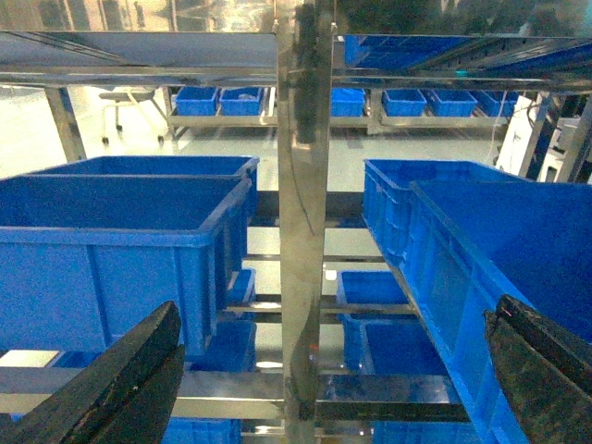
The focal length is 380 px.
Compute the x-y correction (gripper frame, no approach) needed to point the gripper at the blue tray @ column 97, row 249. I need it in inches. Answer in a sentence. Shift 9.4 inches to the left and 6.4 inches down.
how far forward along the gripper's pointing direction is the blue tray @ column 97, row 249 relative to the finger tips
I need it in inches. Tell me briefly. Estimated 10.9 inches.
